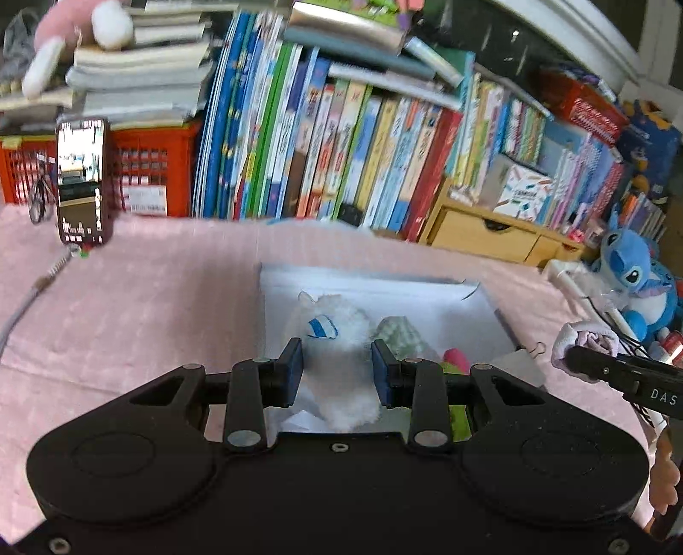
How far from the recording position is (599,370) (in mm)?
168

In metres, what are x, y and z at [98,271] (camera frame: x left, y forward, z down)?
(0.276, 0.289, 0.003)

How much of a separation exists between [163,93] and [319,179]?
26.1 cm

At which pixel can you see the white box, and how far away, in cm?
(426, 298), 39.7 cm

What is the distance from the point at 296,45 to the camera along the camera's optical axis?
0.327 m

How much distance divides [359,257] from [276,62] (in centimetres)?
28.6

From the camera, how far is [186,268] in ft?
1.098

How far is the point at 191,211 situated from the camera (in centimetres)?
41.3

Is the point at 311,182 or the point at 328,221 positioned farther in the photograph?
the point at 328,221

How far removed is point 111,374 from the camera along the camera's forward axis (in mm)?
210

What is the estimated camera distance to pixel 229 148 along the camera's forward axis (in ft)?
1.238

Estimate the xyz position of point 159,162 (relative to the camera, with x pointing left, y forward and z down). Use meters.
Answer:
(0.231, 0.344, -0.135)

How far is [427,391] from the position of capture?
0.080m

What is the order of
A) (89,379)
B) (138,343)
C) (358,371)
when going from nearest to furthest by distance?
(358,371) < (89,379) < (138,343)

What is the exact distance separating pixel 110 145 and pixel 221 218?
194mm

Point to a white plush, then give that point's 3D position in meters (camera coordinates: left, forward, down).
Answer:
(337,341), at (0.001, 0.140, 0.032)

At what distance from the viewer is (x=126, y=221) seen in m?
0.363

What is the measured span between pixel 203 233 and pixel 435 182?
343mm

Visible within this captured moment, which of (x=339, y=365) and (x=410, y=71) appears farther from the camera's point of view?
(x=410, y=71)
